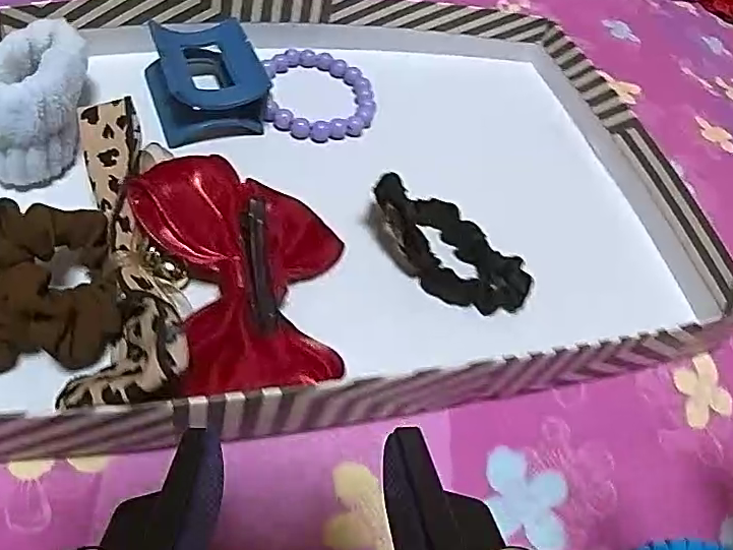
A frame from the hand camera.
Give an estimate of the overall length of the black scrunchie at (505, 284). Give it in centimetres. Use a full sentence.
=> At its longest, the black scrunchie at (505, 284) measures roughly 7.6 cm.
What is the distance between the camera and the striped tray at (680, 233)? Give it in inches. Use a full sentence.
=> Along the camera's viewing axis, the striped tray at (680, 233) is 10.8 in out.
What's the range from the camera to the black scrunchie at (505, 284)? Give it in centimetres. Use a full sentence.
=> The black scrunchie at (505, 284) is at a depth of 24.6 cm.
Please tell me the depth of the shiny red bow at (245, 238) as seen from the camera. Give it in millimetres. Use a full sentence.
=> The depth of the shiny red bow at (245, 238) is 218 mm.
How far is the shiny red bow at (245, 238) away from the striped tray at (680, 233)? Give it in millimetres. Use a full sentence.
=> The direct distance between the shiny red bow at (245, 238) and the striped tray at (680, 233) works out to 216 mm.
